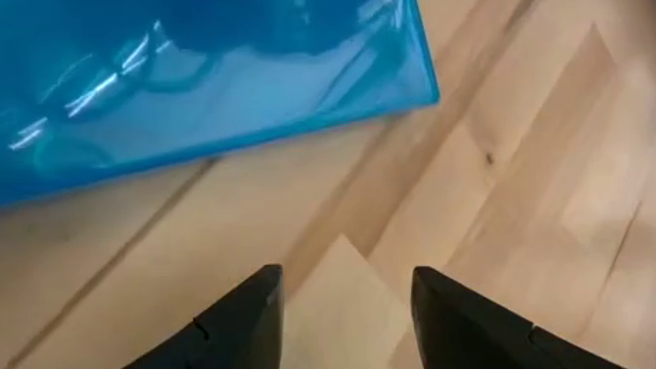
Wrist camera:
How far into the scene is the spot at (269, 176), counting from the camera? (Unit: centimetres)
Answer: 16.3
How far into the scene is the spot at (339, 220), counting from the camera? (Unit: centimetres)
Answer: 17.9
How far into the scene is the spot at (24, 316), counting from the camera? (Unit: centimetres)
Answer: 11.5
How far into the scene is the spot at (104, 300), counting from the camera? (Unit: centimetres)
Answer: 12.6
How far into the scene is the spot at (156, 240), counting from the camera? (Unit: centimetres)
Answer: 13.8
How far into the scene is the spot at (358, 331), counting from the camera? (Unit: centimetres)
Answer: 17.7
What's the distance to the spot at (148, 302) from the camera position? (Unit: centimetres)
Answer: 13.4
